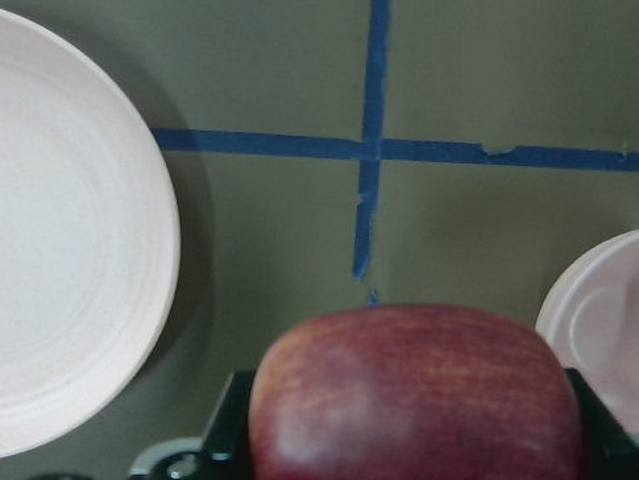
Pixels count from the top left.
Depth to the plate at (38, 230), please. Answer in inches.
11.4
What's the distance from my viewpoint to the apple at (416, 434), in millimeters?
113
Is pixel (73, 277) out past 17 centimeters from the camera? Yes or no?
yes
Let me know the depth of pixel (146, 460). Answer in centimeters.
11.4
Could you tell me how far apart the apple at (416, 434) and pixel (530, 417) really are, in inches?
0.9
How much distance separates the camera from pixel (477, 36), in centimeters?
28.6
